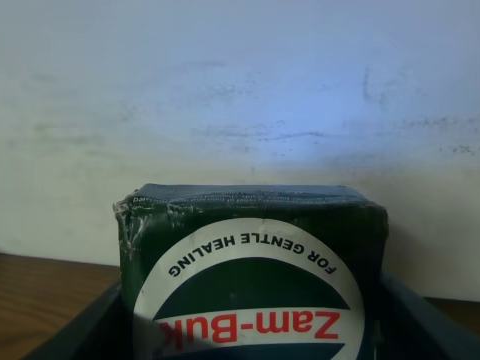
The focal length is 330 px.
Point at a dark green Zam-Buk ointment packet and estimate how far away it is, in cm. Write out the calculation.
Position in the image: (250, 259)
Edges: (122, 271), (379, 273)
Span in the image = sqrt((379 - 122)^2 + (273 - 271)^2) = 257 px
True span ≈ 5.8 cm
Depth = focal length * true span / span in the image = 330 * 5.8 / 257 = 7.4 cm
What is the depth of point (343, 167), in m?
0.161
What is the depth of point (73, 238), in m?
0.272
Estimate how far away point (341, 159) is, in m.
0.158
